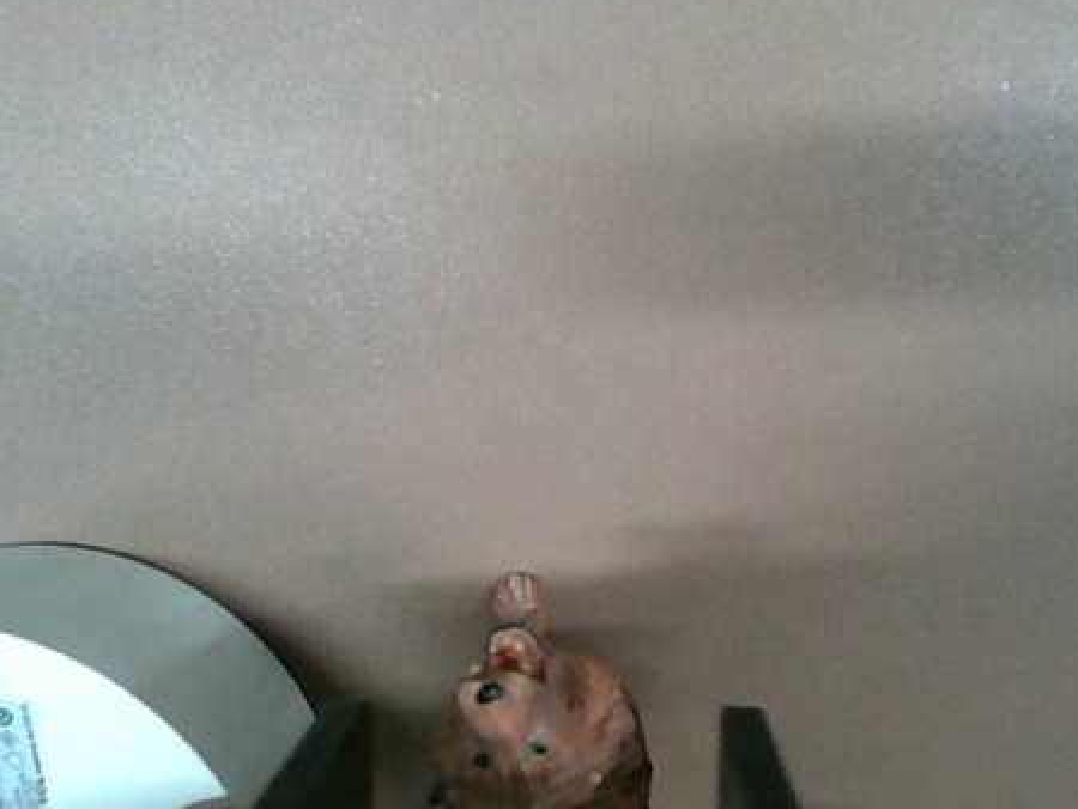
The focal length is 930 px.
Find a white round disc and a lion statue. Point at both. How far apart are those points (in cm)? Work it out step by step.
White round disc: pixel (44, 690), depth ≈ 16.1 cm
Lion statue: pixel (540, 776), depth ≈ 11.9 cm
Gap in the image plane ≈ 9.0 cm
Depth gap = 16.1 - 11.9 = 4.2 cm
Distance = sqrt(gap in the image plane^2 + depth gap^2) = sqrt(9.0^2 + 4.2^2) = 9.9 cm
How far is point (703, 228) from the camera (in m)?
0.171
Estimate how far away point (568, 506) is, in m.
0.185
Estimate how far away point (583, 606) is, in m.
0.189
